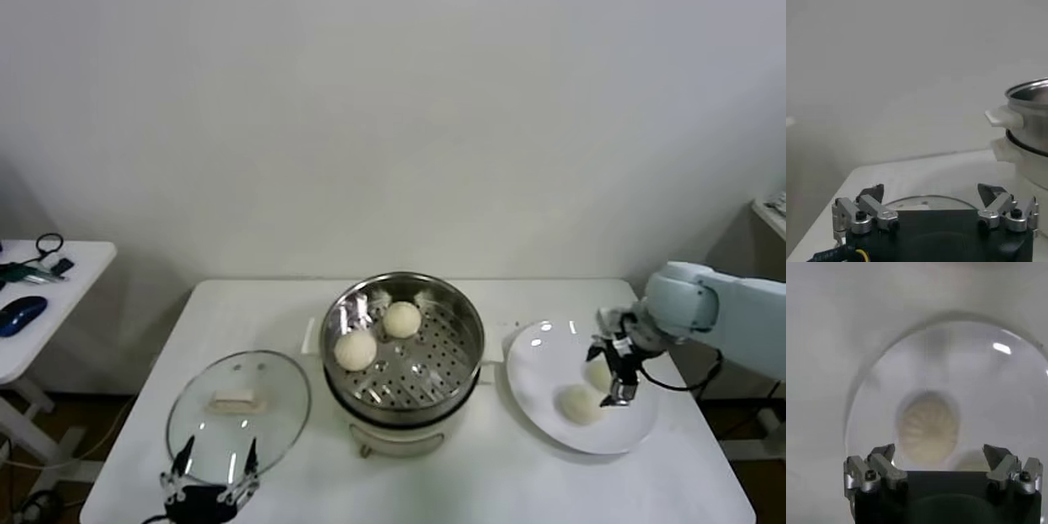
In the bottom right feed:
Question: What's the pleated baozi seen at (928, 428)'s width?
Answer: Approximately 81 mm

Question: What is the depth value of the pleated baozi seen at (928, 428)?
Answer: Approximately 318 mm

